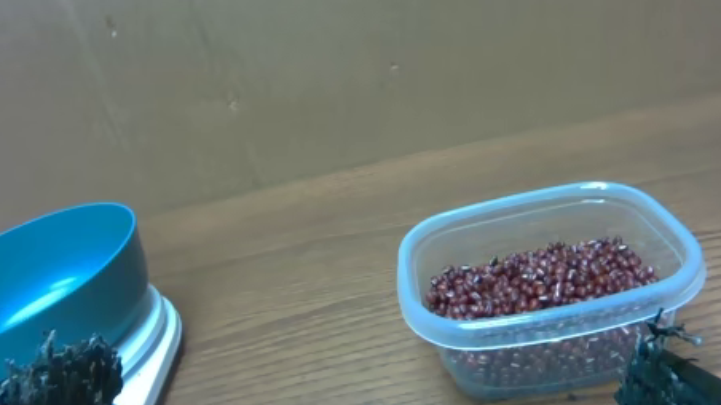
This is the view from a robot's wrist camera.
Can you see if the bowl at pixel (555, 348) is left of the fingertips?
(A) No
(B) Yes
(A) No
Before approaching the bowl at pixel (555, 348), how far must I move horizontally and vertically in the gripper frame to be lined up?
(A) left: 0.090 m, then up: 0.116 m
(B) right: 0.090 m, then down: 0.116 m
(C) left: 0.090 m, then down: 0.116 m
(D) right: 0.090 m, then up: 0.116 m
(B) right: 0.090 m, then down: 0.116 m
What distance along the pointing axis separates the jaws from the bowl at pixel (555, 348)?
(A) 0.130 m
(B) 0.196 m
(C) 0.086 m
(A) 0.130 m
